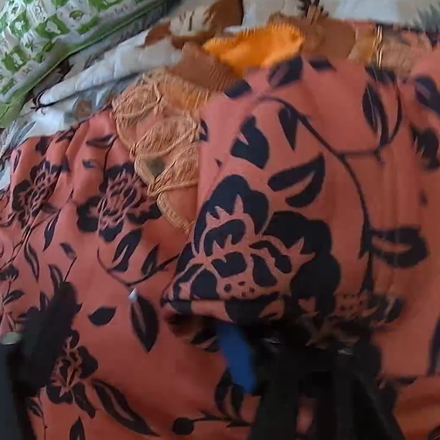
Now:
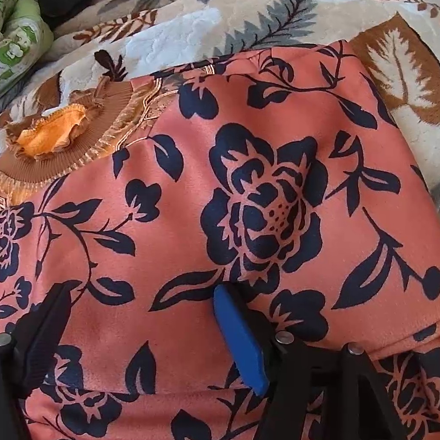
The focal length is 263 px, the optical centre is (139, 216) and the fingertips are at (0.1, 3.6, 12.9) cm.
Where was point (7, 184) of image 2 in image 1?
[196, 94]
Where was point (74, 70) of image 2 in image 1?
out of view
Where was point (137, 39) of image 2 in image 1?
out of view
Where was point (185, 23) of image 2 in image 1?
out of view
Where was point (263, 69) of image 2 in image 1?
out of view
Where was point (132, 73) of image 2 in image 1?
[335, 15]
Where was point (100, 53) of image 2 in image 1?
out of view
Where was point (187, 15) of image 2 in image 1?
out of view
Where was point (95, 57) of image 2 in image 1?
out of view
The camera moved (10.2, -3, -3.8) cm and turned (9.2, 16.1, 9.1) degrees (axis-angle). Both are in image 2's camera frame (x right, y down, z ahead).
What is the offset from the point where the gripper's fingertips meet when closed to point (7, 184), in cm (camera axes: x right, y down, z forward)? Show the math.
Same point in image 1: (196, 94)
Lens distortion: too large to triangulate
Depth ≈ 22.2 cm
Right of the camera ≈ -12.3 cm
Down from the camera ≈ -3.0 cm
From the fingertips = (right, down, depth) - fingertips = (-12.3, -3.0, 22.2) - (0.1, 3.6, 12.9) = (-12.4, -6.6, 9.3) cm
Between the fingers? no
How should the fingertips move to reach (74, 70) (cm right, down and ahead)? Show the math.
Same point in image 1: out of view, so can't triangulate
Depth ≈ 25.2 cm
Right of the camera ≈ -7.2 cm
Down from the camera ≈ -16.1 cm
From the fingertips = (right, down, depth) - fingertips = (-7.2, -16.1, 25.2) - (0.1, 3.6, 12.9) = (-7.3, -19.7, 12.3) cm
Between the fingers? no
